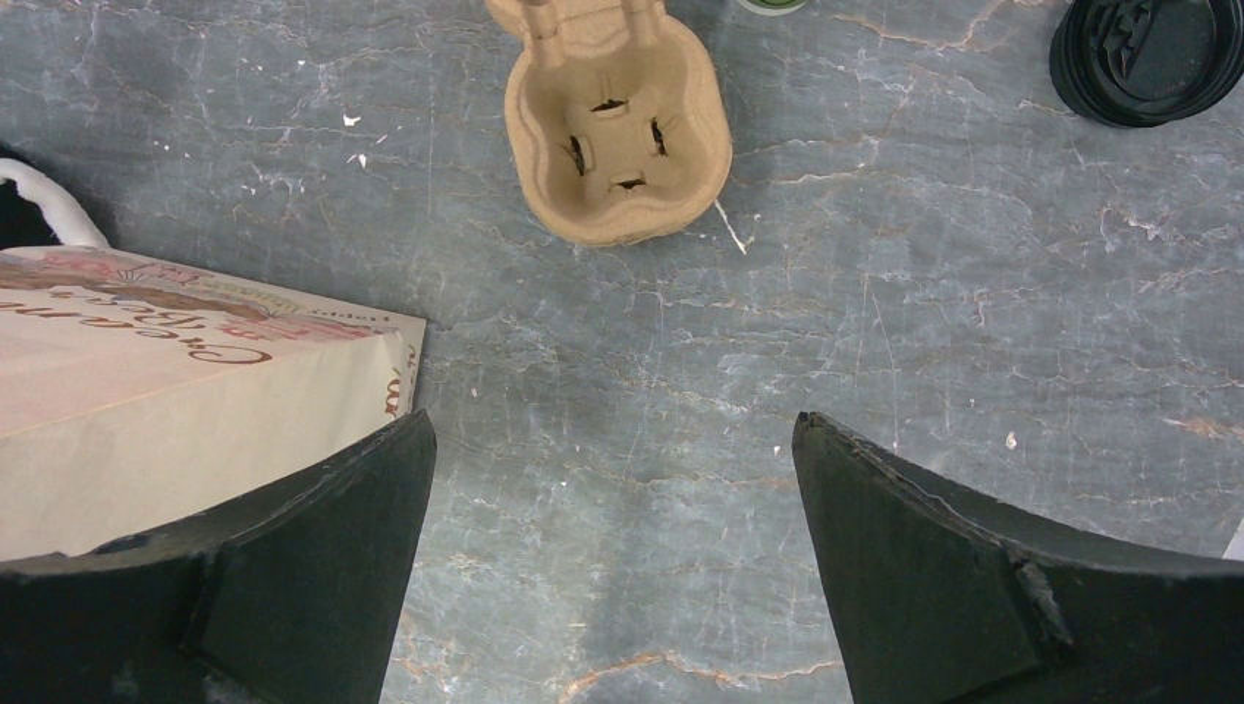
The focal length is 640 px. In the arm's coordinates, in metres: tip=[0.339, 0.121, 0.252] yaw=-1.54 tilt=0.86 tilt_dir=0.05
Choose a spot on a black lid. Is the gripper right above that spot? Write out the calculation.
Black lid: pixel (1146, 55)
Spot straight below the gripper: (627, 370)
Error right in the picture ≈ 0.288 m
Error up in the picture ≈ 0.175 m
Picture right, in the arm's axes = (cos(yaw), sin(yaw)) = (cos(-1.54), sin(-1.54)) = (0.031, -1.000)
Picture up, in the arm's axes = (-sin(yaw), cos(yaw)) = (1.000, 0.031)
Move = error right × picture right + error up × picture up = 0.288 × (0.031, -1.000) + 0.175 × (1.000, 0.031) = (0.184, -0.283) m
Goal = tip + move = (0.339, 0.121) + (0.184, -0.283) = (0.523, -0.162) m
Length of the move = √(0.184² + (-0.283)²) = 0.338 m
Lined up (within 0.02 m)? 0.338 ≥ 0.02, so no
